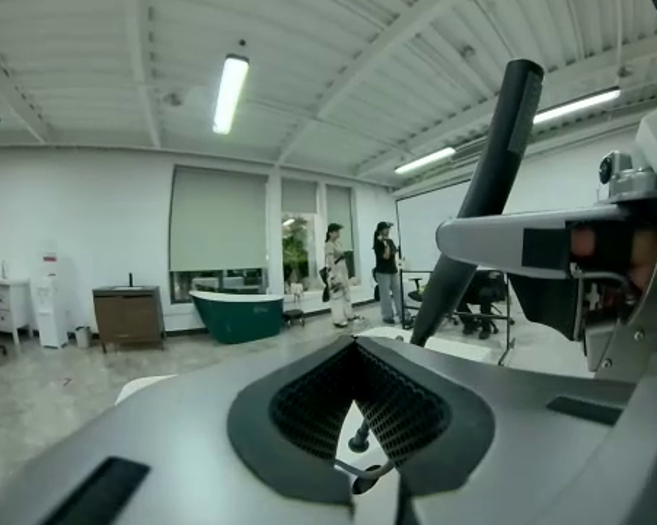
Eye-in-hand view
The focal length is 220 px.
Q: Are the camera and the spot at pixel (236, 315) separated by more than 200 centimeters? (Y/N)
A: Y.
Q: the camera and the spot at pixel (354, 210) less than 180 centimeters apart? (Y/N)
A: N.
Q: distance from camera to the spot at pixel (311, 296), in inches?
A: Maybe 154.1 inches.
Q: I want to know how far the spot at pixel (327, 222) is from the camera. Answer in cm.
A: Around 416.7 centimeters.
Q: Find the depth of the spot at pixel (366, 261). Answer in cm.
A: That's 458.9 centimeters.
